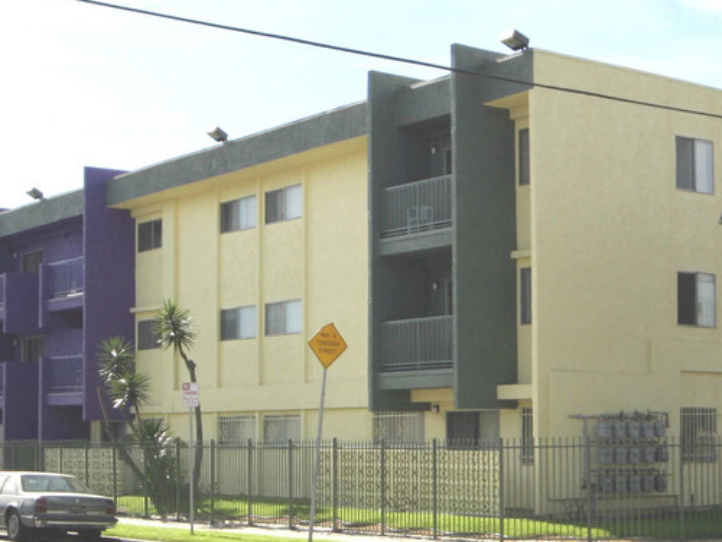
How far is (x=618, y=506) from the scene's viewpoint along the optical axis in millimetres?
27061

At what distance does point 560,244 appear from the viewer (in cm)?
2710

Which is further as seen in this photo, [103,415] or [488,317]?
[103,415]

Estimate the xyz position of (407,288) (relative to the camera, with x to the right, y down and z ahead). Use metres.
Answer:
(1.06, 0.39, 30.58)

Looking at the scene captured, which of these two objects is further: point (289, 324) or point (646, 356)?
point (289, 324)

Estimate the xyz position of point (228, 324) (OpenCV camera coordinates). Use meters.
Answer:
(-3.49, 1.42, 36.37)

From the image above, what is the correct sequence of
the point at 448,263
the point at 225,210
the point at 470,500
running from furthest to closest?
the point at 225,210, the point at 448,263, the point at 470,500

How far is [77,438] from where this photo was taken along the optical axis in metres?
43.8

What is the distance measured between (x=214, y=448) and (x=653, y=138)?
484 inches

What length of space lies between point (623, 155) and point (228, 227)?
40.4ft

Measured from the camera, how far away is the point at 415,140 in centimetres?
3082

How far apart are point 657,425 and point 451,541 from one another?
254 inches

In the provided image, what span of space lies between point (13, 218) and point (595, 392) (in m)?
25.3

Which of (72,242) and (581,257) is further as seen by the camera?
(72,242)

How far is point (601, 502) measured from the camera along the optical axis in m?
26.8

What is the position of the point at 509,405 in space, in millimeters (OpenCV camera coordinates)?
(3078, 2791, 28100)

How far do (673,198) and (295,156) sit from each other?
9267 millimetres

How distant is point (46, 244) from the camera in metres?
46.6

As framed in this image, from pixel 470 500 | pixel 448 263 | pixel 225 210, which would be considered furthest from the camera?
pixel 225 210

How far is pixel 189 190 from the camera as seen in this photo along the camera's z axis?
124 feet

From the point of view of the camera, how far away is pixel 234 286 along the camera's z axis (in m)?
36.1

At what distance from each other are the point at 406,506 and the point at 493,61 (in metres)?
9.10

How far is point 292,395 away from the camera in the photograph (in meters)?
33.6
